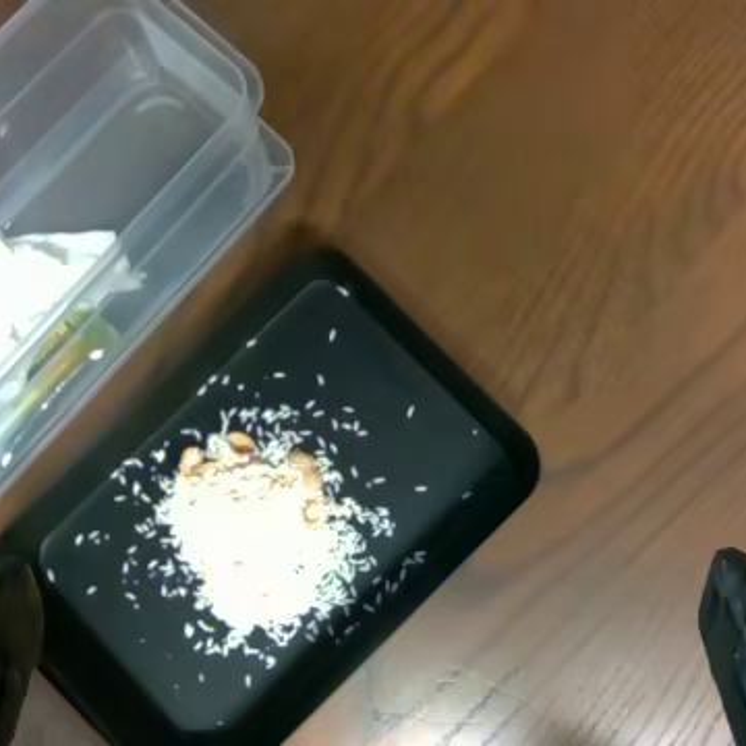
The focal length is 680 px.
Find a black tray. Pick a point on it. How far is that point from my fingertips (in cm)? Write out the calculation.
Where the fingertips would meet: pixel (355, 617), depth ≈ 9.5 cm
Black tray: pixel (336, 353), depth ≈ 41.2 cm
Forward = object depth - fingertip depth = 41.2 - 9.5 = 31.7 cm
Right of the fingertips ≈ -1.2 cm
Down from the fingertips ≈ -4.5 cm
Straight-line distance = √(forward² + right² + down²) = √(31.7² + (-1.2)² + (-4.5)²) = 32.0 cm
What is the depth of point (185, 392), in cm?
41.3
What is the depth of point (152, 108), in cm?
44.0
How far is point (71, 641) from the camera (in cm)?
39.5
